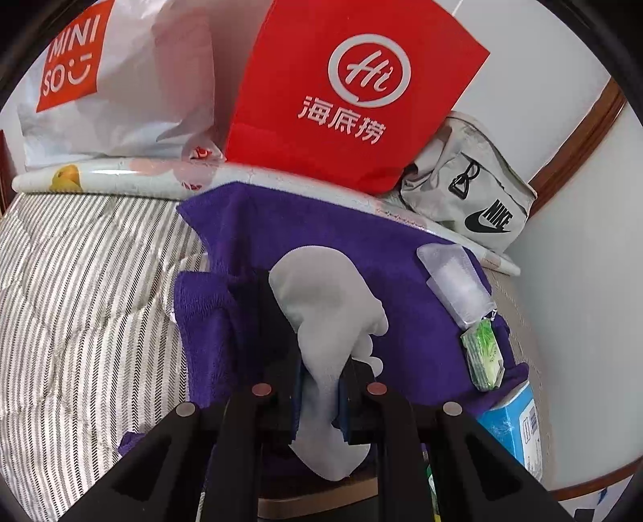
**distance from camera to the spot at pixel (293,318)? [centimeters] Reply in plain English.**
Along the camera's viewing axis, the spot at pixel (293,318) is 9.9 centimeters out.

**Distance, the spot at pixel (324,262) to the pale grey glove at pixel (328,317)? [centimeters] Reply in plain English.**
From the spot at pixel (324,262) to the pale grey glove at pixel (328,317) it is 2.8 centimeters.

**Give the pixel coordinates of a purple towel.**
(406,256)

